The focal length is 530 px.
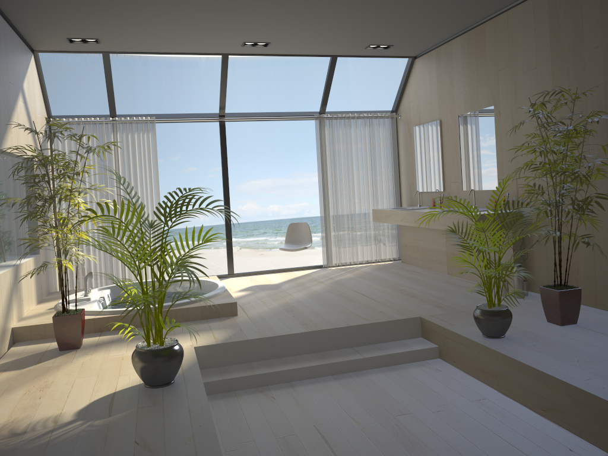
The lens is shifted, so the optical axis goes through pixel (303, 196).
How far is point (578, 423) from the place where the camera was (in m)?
2.73

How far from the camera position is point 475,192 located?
5.79 m

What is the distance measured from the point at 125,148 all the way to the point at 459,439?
5111 millimetres

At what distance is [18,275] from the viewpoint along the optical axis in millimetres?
4508

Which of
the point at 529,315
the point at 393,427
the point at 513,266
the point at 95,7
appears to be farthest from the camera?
the point at 95,7

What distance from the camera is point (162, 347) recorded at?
10.0 ft

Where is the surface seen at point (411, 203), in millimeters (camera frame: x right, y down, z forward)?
(1484, 95, 7240)

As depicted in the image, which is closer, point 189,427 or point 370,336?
point 189,427

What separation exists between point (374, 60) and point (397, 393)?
15.2m

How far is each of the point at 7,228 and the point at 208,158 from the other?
12635 mm

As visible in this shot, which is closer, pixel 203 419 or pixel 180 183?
pixel 203 419

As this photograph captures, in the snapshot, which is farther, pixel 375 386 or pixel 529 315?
pixel 529 315

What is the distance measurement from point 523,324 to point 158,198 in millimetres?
4418

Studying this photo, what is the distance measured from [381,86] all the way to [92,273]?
45.0 feet

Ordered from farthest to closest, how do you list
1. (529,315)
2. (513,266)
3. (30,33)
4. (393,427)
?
(30,33) > (529,315) > (513,266) > (393,427)

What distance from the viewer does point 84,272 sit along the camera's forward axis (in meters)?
6.28

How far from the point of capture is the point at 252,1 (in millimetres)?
4563

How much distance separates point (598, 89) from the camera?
4.13 m

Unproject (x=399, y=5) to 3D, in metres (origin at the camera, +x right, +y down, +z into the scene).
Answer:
(0.89, -1.77, 4.88)

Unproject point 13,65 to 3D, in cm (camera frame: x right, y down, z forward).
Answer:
(-265, -120, 480)

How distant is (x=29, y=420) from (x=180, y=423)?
2.70 ft

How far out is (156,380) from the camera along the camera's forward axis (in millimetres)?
3016

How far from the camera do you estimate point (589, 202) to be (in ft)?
11.7
